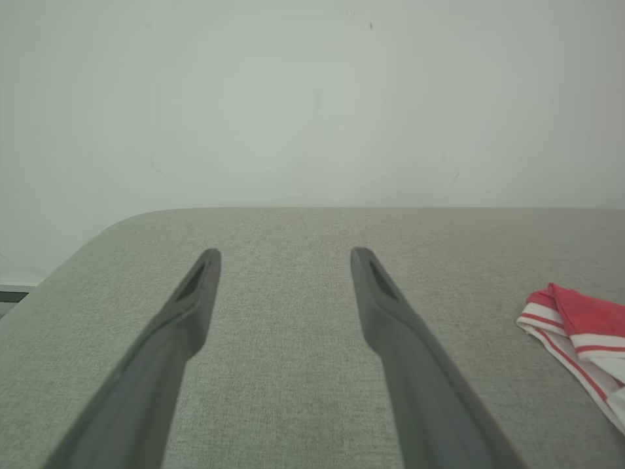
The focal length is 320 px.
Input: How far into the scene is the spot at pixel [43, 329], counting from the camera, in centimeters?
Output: The camera sees the spot at pixel [43, 329] at a depth of 25.8 cm.
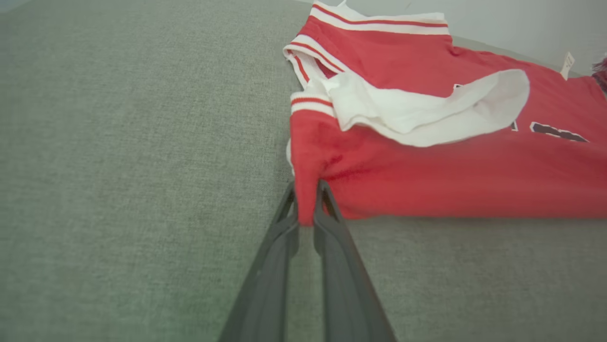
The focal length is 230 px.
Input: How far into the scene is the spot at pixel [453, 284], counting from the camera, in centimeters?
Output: The camera sees the spot at pixel [453, 284] at a depth of 12.3 cm.
